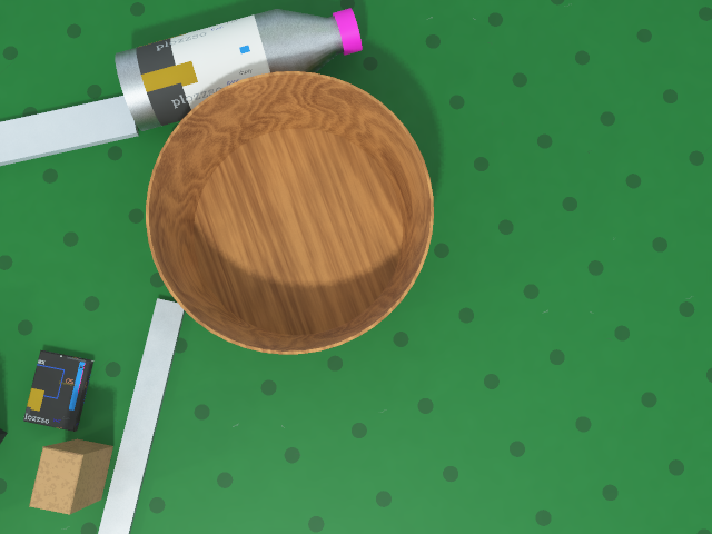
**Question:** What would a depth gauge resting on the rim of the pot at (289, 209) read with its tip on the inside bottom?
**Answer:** approx. 7.5 cm

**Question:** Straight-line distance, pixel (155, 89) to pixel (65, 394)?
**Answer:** approx. 22.0 cm

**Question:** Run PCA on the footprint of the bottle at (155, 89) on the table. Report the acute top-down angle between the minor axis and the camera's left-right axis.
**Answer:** approx. 75°

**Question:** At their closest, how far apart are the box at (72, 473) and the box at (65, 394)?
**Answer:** approx. 0.6 cm

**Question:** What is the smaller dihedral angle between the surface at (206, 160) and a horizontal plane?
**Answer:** approx. 78°

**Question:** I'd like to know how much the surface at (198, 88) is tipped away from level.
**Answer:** approx. 42°

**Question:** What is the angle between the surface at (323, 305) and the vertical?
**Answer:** approx. 90°

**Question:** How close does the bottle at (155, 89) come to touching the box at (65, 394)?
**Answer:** approx. 16.5 cm

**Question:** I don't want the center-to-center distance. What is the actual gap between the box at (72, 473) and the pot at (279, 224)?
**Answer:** approx. 10.9 cm

